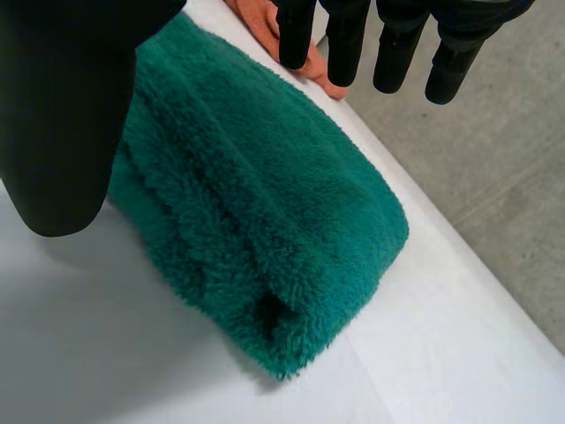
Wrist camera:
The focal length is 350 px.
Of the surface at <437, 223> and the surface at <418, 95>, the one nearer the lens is the surface at <437, 223>.
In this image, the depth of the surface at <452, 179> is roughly 66 centimeters.
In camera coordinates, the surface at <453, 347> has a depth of 25 centimeters.
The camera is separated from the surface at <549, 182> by 56 centimeters.
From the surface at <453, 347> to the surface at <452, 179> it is 48 centimeters.
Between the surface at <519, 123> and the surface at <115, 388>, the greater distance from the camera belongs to the surface at <519, 123>.
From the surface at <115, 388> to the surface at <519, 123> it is 71 centimeters.
